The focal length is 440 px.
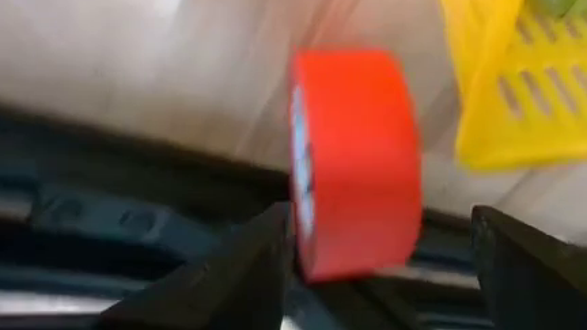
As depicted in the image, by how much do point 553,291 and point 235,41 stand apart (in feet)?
0.385

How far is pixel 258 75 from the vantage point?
157 mm

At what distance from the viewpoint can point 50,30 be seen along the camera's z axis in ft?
0.448

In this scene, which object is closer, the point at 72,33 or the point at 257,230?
the point at 257,230

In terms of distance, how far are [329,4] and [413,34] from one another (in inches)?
1.31

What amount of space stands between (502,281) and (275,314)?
46 millimetres

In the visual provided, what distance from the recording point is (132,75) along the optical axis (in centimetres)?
15.0

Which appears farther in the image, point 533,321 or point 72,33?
point 72,33

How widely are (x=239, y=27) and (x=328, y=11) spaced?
0.029m

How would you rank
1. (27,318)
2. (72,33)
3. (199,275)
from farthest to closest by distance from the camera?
1. (72,33)
2. (199,275)
3. (27,318)

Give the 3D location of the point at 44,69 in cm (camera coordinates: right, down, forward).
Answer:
(-7.7, -3.0, 14.5)

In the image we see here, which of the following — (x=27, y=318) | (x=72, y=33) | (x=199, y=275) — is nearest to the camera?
(x=27, y=318)

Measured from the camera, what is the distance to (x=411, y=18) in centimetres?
14.9

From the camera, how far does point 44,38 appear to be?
138 millimetres

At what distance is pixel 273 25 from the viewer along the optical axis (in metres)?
0.144

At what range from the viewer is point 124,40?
141mm

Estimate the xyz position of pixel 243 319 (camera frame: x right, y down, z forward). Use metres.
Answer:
(-0.008, 0.025, 0.073)

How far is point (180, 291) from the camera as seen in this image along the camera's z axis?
67mm

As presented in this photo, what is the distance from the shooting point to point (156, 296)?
0.065 meters

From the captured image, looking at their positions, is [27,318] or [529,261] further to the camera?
[529,261]

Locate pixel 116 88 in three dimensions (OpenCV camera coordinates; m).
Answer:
(-0.059, -0.026, 0.153)

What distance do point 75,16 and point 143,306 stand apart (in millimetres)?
105

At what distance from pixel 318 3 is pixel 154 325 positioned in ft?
0.388
